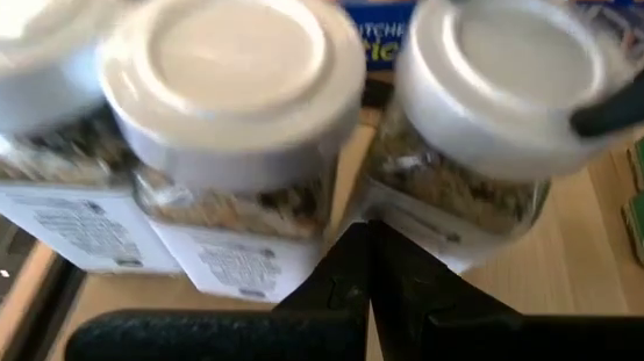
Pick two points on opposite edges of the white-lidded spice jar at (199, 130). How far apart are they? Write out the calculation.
Physical size ≈ 3.6 cm
Edges: (118, 117), (337, 152)
Size in pixels = √((337 − 118)² + (152 − 117)²) = 222 px
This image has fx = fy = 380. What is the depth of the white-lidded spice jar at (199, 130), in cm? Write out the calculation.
Distance from the camera = focal length × physical size / size in pixels = 380 × 3.6 / 222 = 6.2 cm
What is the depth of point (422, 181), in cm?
8.9
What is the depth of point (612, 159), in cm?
25.9
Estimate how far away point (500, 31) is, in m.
0.078
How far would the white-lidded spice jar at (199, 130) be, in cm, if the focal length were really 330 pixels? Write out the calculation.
Distance from the camera = focal length × physical size / size in pixels = 330 × 3.6 / 222 = 5.4 cm
